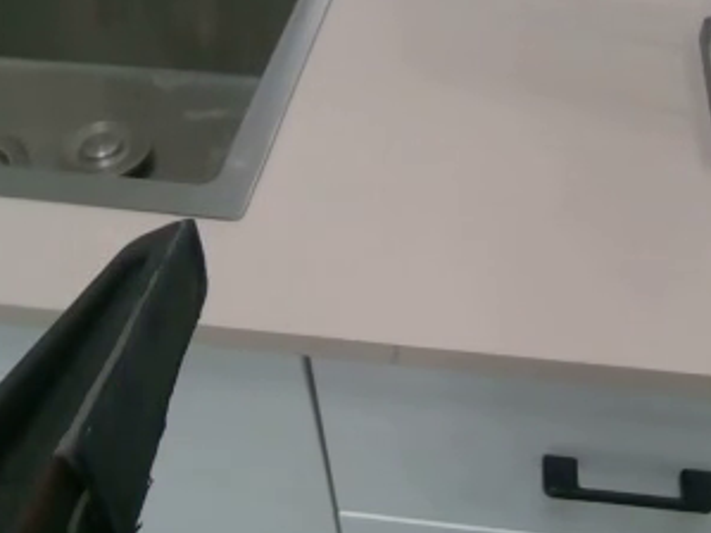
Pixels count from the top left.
depth from camera for pixel column 600, row 32 -> ~486 millimetres
Checking: how far is pixel column 153, row 348 from my camera right now? -> ~108 millimetres
Which is nearer to the camera, would you say: pixel column 491, row 48 or pixel column 452, row 262? -> Pixel column 452, row 262
How much farther than pixel column 343, row 203 is pixel column 667, row 44 from the camera? -> ~86 millimetres
Any idea how far pixel column 491, row 48 is from pixel column 667, row 44? -> ~114 millimetres
Where along the depth axis is pixel column 43, row 55, counting from the camera? -> ~773 millimetres
what's the real distance pixel column 600, row 32 to pixel column 452, row 262 -> ~227 millimetres
